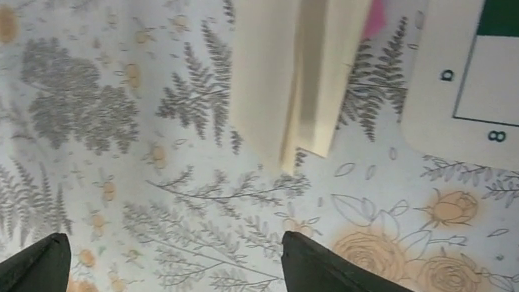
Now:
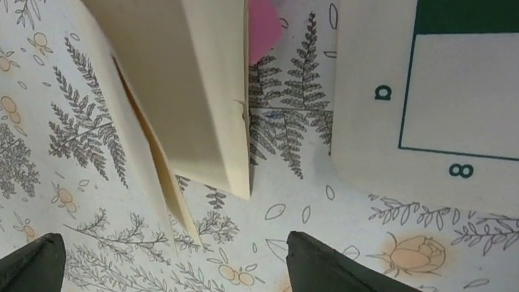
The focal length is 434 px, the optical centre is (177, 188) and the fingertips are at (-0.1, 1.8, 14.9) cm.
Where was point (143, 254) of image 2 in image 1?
[216, 209]
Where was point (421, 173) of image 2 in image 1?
[466, 138]
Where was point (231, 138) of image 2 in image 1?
[330, 103]
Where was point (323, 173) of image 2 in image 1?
[390, 137]
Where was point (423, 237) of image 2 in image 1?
[461, 192]
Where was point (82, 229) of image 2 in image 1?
[164, 185]
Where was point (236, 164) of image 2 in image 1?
[326, 127]
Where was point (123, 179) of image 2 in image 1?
[218, 139]
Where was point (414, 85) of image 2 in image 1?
[471, 71]
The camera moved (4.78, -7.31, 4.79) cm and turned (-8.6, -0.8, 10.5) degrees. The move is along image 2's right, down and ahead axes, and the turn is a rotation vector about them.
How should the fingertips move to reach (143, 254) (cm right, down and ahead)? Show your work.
Same point in image 1: (216, 209)
Lens distortion: small
Corrected for the turn = (216, 209) rotated by (8.6, 0.8, -10.5) degrees = (220, 136)
Shift in y = 136 - 254 = -118 px
Pixels from centre = 136 - 188 = -52 px
Depth = (focal length · move down - pixels from centre · move ahead) / shift = (434 · (-7.31) - (-52) · 4.79) / (-118) = (-3172.54 - (-249.08)) / (-118) = -2923.46 / (-118) = 24.8 cm
Right of the camera = (x - centre x) · depth / focal length = (143 - 177) · 24.8 / 434 = -1.9 cm
Down from the camera = (y - centre y) · depth / focal length = (254 - 188) · 24.8 / 434 = 3.8 cm
Offset = (right, down, depth) - fingertips = (-1.9, 3.8, 24.8) - (-0.1, 1.8, 14.9) = (-1.8, 2.0, 9.9) cm
Between the fingers? no
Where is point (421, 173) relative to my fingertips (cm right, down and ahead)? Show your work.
Same point in image 1: (466, 138)
Lens distortion: small
Corrected for the turn = (466, 138) rotated by (8.6, 0.8, -10.5) degrees = (466, 14)
Shift in y = 14 - 173 = -159 px
Pixels from centre = 14 - 188 = -174 px
Depth = (focal length · move down - pixels from centre · move ahead) / shift = (434 · (-7.31) - (-174) · 4.79) / (-159) = (-3172.54 - (-833.46)) / (-159) = -2339.08 / (-159) = 14.7 cm
Right of the camera = (x - centre x) · depth / focal length = (421 - 177) · 14.7 / 434 = 8.3 cm
Down from the camera = (y - centre y) · depth / focal length = (173 - 188) · 14.7 / 434 = -0.5 cm
Offset = (right, down, depth) - fingertips = (8.3, -0.5, 14.7) - (-0.1, 1.8, 14.9) = (8.4, -2.3, -0.2) cm
Between the fingers? no
